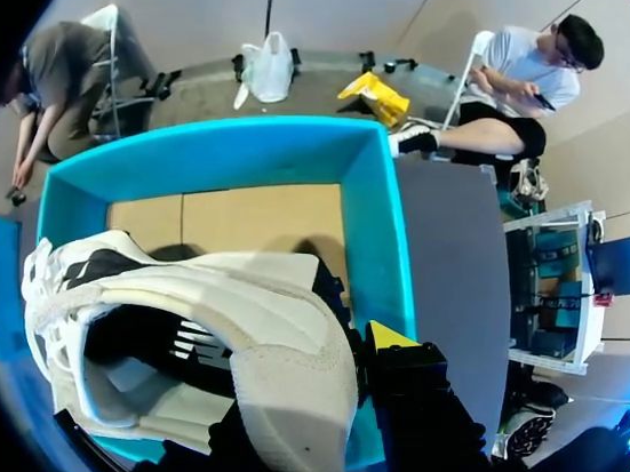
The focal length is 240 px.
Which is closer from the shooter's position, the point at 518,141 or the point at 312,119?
the point at 312,119

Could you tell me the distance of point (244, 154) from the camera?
21.2 cm

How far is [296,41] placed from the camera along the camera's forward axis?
1.085m

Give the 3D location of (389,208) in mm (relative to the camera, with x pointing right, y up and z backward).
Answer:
(56, 21, -177)

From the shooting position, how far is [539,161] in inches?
50.53

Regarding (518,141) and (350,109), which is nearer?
(518,141)

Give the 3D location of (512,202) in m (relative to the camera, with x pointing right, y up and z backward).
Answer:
(1.263, 0.217, -1.157)

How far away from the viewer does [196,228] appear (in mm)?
279

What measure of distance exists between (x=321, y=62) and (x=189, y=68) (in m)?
0.867

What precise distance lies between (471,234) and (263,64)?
1.239 m

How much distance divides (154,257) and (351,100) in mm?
1367

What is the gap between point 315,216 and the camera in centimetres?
30.1

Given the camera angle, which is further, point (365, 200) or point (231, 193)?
point (231, 193)

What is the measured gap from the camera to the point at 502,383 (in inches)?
12.13

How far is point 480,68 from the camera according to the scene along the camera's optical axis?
2.246 feet

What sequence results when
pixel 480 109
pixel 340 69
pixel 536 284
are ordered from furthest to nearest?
pixel 340 69 → pixel 536 284 → pixel 480 109

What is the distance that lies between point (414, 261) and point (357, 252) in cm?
11.7

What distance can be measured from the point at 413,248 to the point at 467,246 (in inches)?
4.23

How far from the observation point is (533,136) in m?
0.490

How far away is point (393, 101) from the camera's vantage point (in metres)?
1.105

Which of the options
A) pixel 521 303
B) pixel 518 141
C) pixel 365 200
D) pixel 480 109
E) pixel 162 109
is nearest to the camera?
pixel 365 200

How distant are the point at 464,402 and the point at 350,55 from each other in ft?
5.873

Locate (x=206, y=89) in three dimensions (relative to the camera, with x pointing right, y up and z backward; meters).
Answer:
(-0.685, 0.863, -1.149)
